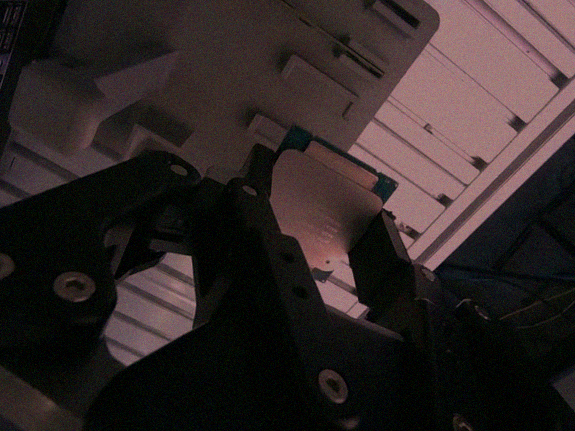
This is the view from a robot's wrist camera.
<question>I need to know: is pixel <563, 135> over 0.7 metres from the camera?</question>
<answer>no</answer>
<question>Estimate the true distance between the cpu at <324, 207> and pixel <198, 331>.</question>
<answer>0.080 metres</answer>
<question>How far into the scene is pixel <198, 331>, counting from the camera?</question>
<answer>0.071 metres</answer>
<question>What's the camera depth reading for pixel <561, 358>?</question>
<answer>1.181 metres</answer>
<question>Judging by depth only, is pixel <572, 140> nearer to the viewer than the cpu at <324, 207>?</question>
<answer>no</answer>
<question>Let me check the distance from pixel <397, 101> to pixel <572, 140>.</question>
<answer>1.134 metres</answer>
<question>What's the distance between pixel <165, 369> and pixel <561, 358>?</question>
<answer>1.477 metres</answer>
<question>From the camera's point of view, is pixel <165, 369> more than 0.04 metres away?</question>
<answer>yes</answer>
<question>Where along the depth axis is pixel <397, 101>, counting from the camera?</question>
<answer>0.288 metres</answer>
